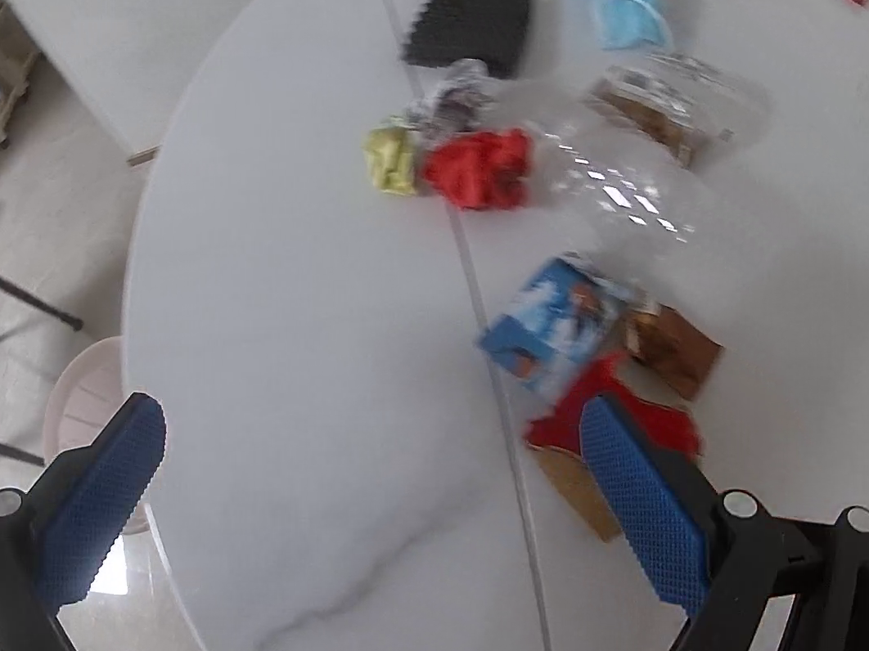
Which of the blue snack packet at pixel [553, 333] or the red crumpled ball at pixel [477, 168] has the larger y coordinate if y increases upward in the image?
the red crumpled ball
If the yellow-green crumpled ball at pixel [392, 159] stays put and the blue snack packet at pixel [553, 333] is nudged so they touch, which way is the blue snack packet at pixel [553, 333] nudged, right or left, as the camera sees it?
left
Making a two-panel strip of the blue face mask and the red crumpled ball at pixel [477, 168] arranged as they are in the photo, which panel goes on the right, the red crumpled ball at pixel [477, 168] or the blue face mask?
the blue face mask
With x increasing to the right across the image, is the x-coordinate of the blue face mask less than that of the red crumpled ball at pixel [477, 168]?
no
